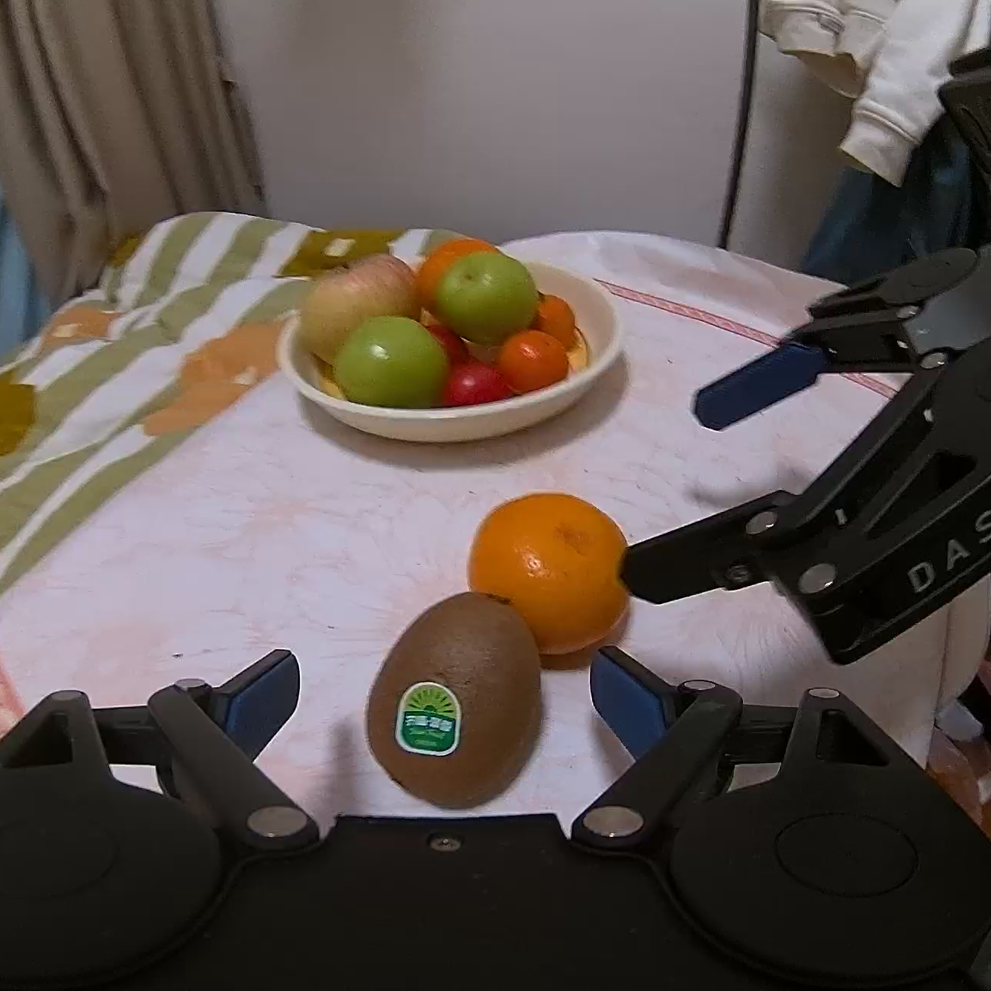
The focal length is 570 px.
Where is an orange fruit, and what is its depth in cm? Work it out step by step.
Position in the image: (545, 551)
Opposite edges: (493, 510), (616, 622)
Span in the image = sqrt((616 - 493)^2 + (622 - 510)^2) = 166 px
Real span: about 5.7 cm
Distance from the camera = focal length * real span / span in the image = 570 * 5.7 / 166 = 19.6 cm
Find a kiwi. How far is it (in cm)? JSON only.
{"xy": [452, 713], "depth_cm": 15.0}
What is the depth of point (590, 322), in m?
0.327
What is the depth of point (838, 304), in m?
0.161
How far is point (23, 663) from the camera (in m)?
0.215
